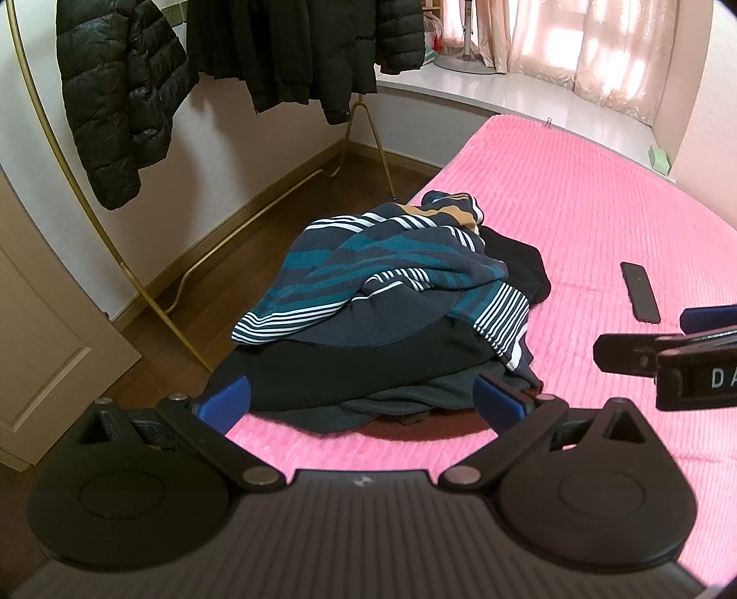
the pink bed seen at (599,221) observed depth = 72.2 cm
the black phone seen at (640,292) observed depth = 58.7 cm
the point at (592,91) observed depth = 130.7 cm
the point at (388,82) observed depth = 141.3 cm
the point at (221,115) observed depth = 121.4 cm
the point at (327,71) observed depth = 68.7 cm
